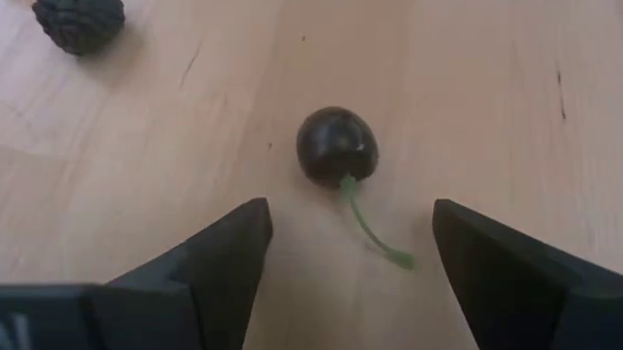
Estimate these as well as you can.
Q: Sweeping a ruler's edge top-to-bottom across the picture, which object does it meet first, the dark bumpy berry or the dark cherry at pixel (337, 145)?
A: the dark bumpy berry
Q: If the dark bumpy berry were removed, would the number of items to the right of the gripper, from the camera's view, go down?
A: no
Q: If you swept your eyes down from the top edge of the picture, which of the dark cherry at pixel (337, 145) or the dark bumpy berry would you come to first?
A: the dark bumpy berry
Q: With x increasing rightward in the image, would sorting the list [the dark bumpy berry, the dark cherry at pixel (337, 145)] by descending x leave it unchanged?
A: no
